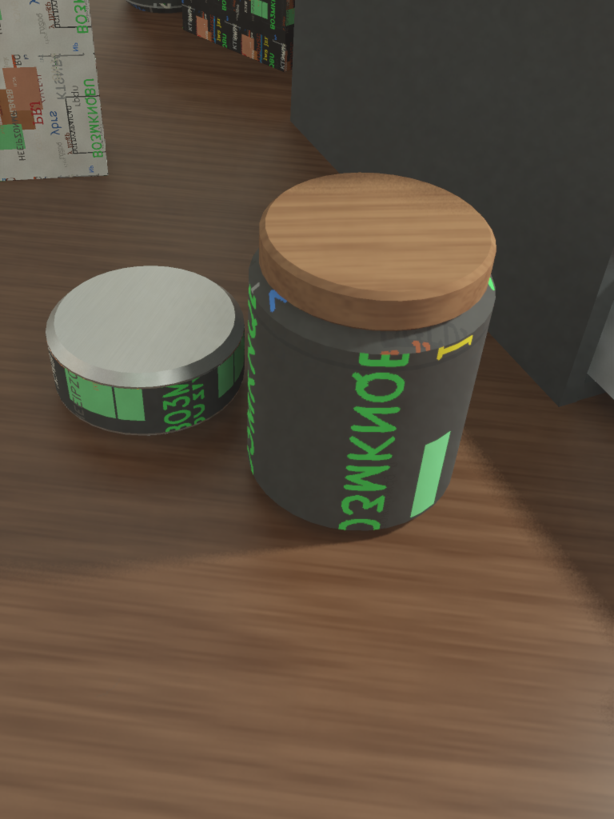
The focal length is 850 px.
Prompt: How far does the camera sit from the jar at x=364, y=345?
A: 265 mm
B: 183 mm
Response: A: 265 mm

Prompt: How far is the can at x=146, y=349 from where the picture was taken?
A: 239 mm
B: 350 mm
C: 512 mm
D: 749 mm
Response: B: 350 mm

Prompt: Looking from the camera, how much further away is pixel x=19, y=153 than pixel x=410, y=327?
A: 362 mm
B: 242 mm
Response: B: 242 mm

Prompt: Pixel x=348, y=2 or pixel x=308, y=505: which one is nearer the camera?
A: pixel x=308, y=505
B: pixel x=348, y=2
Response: A: pixel x=308, y=505

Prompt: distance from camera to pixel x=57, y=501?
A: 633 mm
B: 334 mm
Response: B: 334 mm

